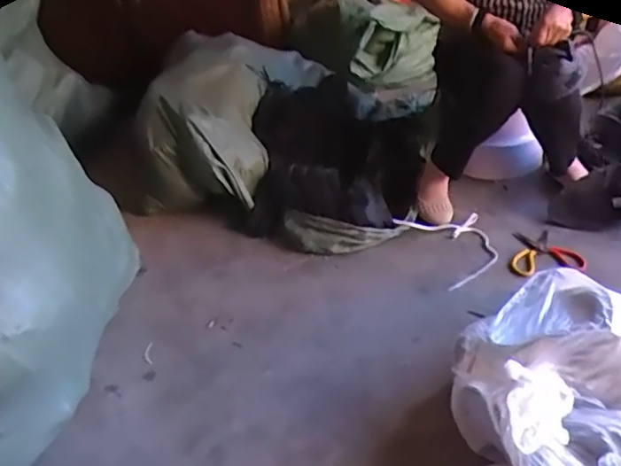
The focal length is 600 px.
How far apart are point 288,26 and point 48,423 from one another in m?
1.861

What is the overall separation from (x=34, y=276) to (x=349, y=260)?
74.8 cm

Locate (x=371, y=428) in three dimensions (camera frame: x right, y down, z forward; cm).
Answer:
(10.8, 34.6, 106.5)

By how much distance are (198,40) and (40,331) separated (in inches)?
41.37

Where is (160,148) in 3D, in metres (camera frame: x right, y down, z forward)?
(-0.383, -0.216, 1.536)

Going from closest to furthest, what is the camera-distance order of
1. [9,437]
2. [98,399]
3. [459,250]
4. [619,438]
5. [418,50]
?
[619,438], [9,437], [98,399], [459,250], [418,50]

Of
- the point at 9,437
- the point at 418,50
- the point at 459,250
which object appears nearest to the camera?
the point at 9,437

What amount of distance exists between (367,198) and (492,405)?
0.677 metres

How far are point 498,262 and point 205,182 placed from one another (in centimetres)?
75.2

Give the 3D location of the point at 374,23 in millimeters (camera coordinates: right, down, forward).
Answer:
(215, -707, 2028)

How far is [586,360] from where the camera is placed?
0.910m

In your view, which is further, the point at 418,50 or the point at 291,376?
the point at 418,50

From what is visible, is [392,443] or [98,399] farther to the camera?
[98,399]

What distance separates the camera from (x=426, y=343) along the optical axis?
1205 mm

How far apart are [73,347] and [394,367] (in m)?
0.583

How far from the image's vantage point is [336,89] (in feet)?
6.032

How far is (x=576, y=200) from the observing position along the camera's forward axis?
1459mm

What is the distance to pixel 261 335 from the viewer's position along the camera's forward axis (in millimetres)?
1267

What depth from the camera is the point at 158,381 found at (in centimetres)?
121.3

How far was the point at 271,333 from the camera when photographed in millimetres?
1273

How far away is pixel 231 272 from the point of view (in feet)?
4.477

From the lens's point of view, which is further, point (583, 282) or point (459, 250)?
point (459, 250)

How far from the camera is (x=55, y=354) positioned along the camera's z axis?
964mm
